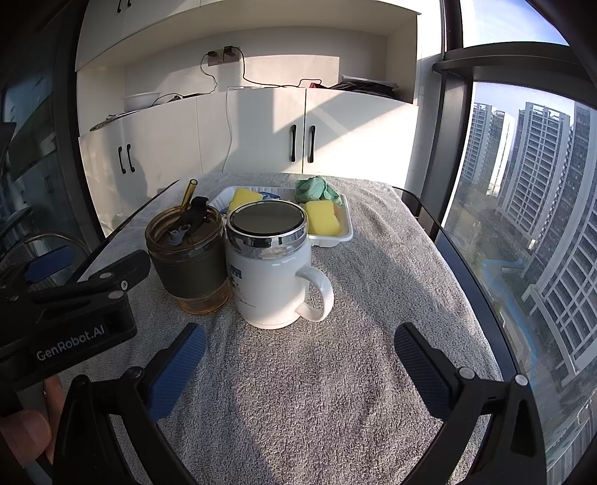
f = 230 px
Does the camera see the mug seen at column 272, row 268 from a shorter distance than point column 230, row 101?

yes

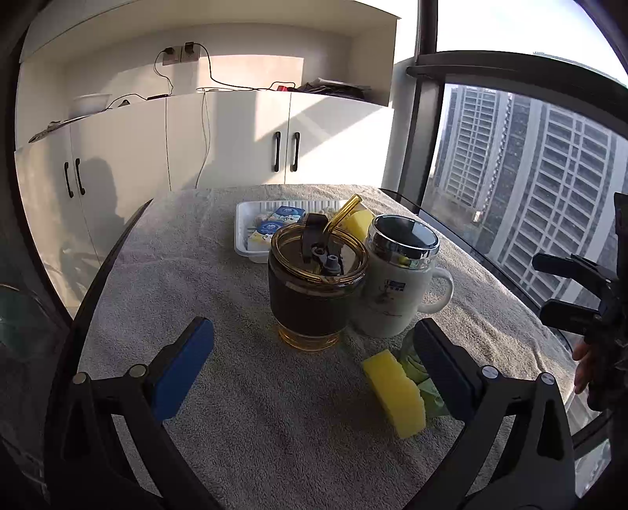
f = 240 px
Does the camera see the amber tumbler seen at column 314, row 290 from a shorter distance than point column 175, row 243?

yes

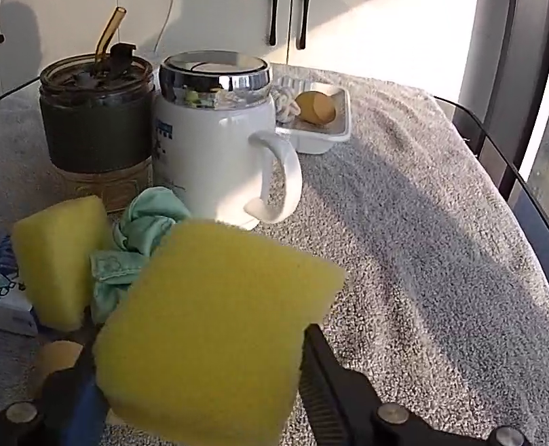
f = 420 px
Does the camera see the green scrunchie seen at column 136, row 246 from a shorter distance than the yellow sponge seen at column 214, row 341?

no

